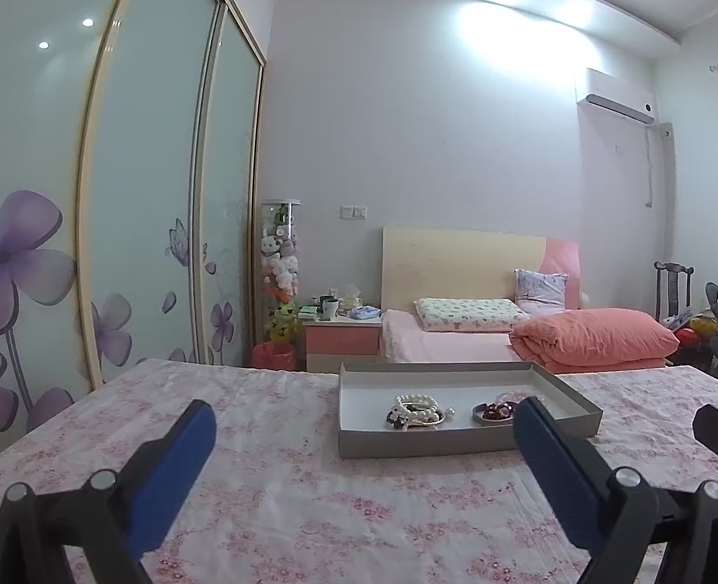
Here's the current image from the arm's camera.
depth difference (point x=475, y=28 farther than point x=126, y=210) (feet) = 4
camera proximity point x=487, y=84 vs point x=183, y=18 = point x=183, y=18
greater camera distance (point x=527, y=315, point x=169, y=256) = point x=527, y=315
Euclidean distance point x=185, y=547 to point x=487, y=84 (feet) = 10
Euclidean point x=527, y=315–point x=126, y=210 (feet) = 7
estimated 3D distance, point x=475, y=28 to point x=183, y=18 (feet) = 7
